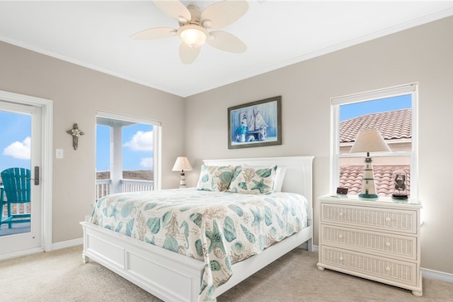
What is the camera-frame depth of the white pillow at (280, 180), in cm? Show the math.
Edges: (282, 166), (276, 192)
Real span across the line of sight: about 35.3 cm
Apparent span = sqrt((282 - 276)^2 + (192 - 166)^2) = 27 px
Focal length: about 240 px
Depth = focal length * real span / apparent span = 240 * 35.3 / 27 = 313.8 cm
